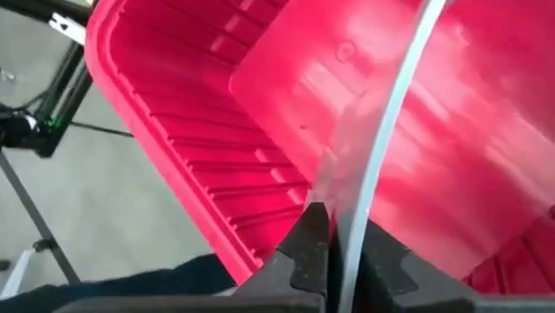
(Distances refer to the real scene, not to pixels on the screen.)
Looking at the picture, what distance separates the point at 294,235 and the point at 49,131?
0.757 m

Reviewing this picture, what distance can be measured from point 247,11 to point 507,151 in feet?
1.052

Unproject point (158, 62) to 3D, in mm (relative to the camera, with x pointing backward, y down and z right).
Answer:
(-392, -98, -124)

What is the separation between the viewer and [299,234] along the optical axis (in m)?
0.084

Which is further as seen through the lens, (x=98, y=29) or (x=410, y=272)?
(x=98, y=29)

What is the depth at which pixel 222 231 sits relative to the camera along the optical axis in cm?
25.9

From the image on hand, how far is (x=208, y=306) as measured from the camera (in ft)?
0.118

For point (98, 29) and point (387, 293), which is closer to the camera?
point (387, 293)

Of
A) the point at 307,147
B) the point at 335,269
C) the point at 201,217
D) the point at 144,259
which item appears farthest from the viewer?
the point at 144,259

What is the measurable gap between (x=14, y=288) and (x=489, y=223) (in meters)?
2.288

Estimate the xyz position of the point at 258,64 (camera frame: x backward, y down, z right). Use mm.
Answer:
(-470, -117, -23)

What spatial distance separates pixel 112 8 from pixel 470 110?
1.171ft

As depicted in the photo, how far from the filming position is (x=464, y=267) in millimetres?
354

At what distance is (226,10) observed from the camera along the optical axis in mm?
417

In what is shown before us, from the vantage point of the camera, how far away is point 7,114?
2.108 feet

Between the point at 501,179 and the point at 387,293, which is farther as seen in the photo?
the point at 501,179

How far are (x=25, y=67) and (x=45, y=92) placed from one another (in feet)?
5.540

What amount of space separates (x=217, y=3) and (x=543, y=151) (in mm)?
362

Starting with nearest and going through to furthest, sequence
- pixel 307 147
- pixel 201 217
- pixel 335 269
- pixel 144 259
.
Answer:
pixel 335 269 < pixel 201 217 < pixel 307 147 < pixel 144 259

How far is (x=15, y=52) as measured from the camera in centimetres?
211.2

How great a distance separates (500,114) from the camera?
1.137 ft

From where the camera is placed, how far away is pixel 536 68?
0.334m

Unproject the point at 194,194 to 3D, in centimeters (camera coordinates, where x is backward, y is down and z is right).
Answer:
(-27.3, 2.8, -6.0)
